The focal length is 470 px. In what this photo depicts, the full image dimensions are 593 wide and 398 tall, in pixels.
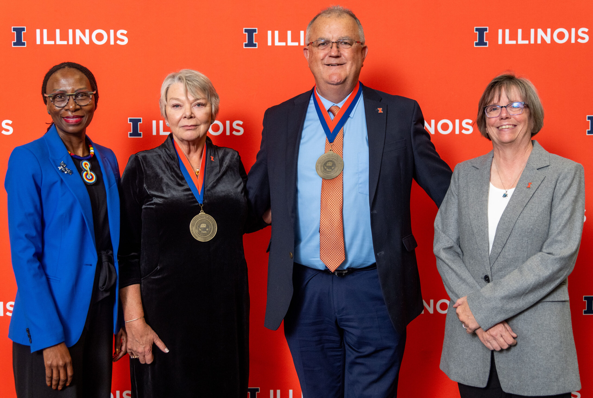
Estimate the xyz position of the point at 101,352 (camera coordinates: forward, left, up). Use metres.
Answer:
(1.86, 0.78, -0.62)

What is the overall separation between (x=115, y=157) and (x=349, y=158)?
1.04 m

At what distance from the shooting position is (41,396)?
1.71 m

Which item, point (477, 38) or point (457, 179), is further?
point (477, 38)

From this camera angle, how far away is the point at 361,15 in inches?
109

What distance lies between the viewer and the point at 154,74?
2781mm

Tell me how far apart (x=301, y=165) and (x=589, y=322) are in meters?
2.12

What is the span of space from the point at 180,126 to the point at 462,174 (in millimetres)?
1179

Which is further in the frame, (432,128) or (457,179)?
(432,128)

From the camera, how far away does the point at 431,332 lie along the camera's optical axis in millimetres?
2898

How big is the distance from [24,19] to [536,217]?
290cm

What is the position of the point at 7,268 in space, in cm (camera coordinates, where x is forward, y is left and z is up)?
(282, 175, -42)

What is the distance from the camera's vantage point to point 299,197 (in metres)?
2.00

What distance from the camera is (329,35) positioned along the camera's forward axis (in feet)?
6.52

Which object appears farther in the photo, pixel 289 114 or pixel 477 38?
pixel 477 38

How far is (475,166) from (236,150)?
120 cm

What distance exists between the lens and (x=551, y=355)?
1604 mm

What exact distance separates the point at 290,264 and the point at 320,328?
12.6 inches

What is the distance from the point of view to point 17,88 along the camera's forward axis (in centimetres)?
275

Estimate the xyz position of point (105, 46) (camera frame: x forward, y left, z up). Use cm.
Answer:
(276, 113, 90)

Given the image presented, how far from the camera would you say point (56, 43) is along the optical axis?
274 centimetres
